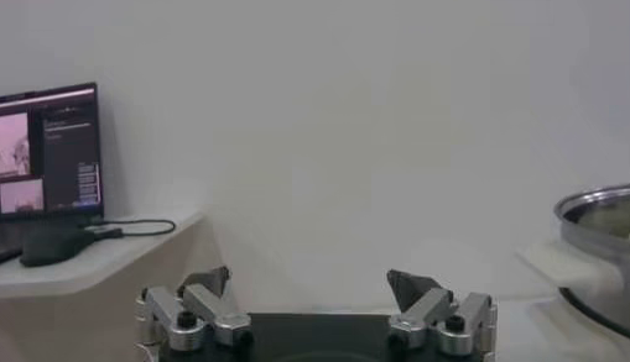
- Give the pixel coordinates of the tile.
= no tile in view
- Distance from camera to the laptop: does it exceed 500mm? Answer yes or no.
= yes
